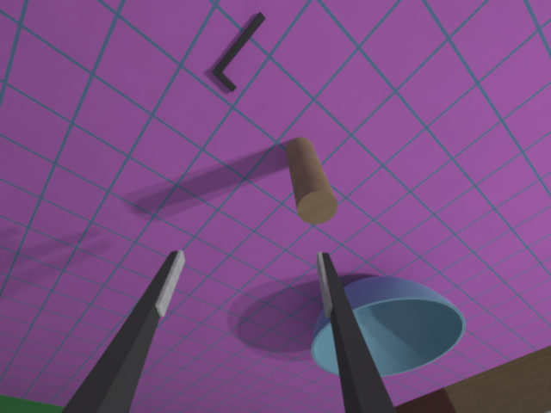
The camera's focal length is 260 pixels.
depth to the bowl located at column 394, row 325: 33.0cm
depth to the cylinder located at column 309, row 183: 14.2cm
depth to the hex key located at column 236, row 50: 16.2cm
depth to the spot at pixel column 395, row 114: 19.4cm
